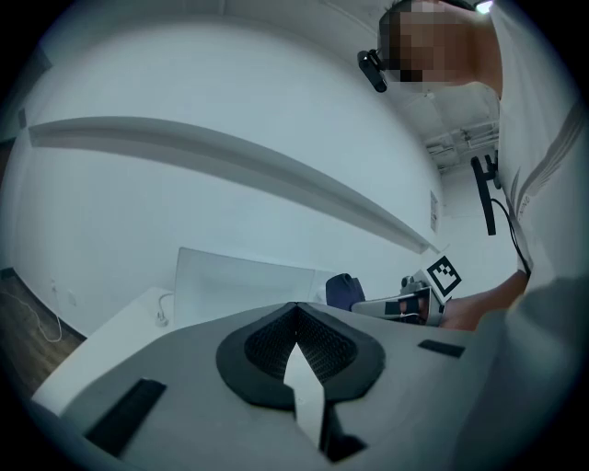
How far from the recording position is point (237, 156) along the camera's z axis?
26.86 inches

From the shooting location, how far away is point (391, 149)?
1.032m

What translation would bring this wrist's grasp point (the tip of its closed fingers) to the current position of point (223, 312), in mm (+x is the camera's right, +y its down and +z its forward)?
(-186, 139, 183)

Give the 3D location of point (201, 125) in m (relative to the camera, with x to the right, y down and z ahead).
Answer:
(-0.427, -0.492, 0.460)

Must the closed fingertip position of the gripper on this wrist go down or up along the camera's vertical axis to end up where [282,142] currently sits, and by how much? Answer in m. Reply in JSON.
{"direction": "up", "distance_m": 0.514}

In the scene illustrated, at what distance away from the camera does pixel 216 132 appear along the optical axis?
500 mm

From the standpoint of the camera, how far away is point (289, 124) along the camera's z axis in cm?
63.0

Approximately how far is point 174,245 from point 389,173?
1.577 metres

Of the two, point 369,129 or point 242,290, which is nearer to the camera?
point 242,290

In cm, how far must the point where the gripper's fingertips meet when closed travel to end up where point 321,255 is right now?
81.5

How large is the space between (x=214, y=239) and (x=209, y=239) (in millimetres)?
28

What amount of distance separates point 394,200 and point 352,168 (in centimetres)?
52.1

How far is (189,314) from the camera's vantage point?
25.5 centimetres

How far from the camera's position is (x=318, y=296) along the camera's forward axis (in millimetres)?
421

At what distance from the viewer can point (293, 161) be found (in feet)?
2.165

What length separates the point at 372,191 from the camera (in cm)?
88.1

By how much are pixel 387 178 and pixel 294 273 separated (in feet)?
3.710

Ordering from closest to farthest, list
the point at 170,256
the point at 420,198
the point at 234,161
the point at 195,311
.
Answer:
1. the point at 195,311
2. the point at 170,256
3. the point at 234,161
4. the point at 420,198

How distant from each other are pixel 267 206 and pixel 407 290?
710 millimetres

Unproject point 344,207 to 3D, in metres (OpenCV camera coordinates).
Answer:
(0.363, -0.197, 0.982)

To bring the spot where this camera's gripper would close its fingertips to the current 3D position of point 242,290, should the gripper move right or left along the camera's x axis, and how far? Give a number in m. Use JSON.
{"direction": "left", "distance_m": 0.138}

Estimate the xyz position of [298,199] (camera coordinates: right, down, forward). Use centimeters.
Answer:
(1.9, -21.4, 83.4)

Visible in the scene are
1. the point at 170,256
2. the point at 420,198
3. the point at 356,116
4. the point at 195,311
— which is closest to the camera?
the point at 195,311

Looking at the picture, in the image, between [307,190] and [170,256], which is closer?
[170,256]

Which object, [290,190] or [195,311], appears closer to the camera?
[195,311]

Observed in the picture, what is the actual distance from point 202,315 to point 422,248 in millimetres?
2458

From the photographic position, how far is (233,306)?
0.304 m
